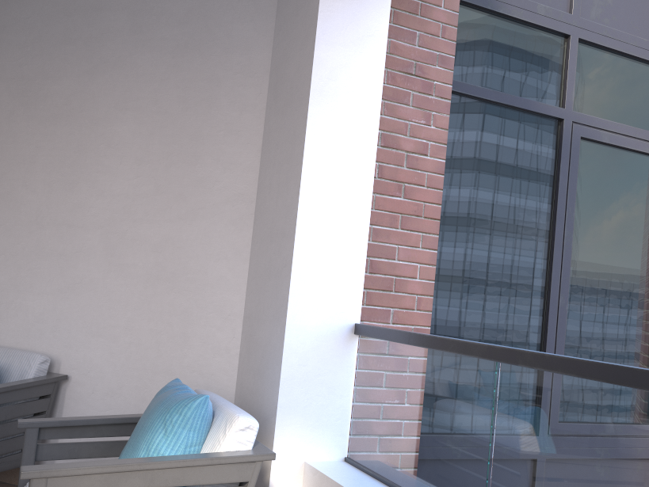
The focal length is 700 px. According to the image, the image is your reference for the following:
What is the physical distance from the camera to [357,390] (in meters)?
3.05

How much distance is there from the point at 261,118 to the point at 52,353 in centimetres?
174

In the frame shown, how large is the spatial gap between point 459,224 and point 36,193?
2.40 m

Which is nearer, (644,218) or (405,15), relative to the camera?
(405,15)

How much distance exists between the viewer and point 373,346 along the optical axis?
2971mm

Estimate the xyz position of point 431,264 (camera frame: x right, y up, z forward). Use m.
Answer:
(0.50, -0.10, 3.28)

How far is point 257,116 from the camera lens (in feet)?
11.8

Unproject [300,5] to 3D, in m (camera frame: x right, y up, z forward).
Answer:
(-0.11, 1.11, 3.30)

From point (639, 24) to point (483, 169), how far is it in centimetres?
151

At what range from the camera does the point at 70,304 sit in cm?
389

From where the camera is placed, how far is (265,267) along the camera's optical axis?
3.30 meters

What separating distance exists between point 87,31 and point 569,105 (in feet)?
9.17

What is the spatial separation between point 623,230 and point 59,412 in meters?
3.41

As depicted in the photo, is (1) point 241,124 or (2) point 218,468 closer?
(2) point 218,468

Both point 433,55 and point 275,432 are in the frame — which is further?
point 433,55

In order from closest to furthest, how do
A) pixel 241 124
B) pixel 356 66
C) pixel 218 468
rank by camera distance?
1. pixel 218 468
2. pixel 356 66
3. pixel 241 124

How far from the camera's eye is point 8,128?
4183 millimetres

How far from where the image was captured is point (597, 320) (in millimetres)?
4096

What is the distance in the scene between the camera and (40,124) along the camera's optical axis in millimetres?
4101

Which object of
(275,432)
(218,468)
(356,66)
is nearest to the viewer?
(218,468)

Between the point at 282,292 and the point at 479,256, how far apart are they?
1.25 m

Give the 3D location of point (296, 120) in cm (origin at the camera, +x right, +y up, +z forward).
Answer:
(-12, 55, 316)

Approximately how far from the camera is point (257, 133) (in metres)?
3.59
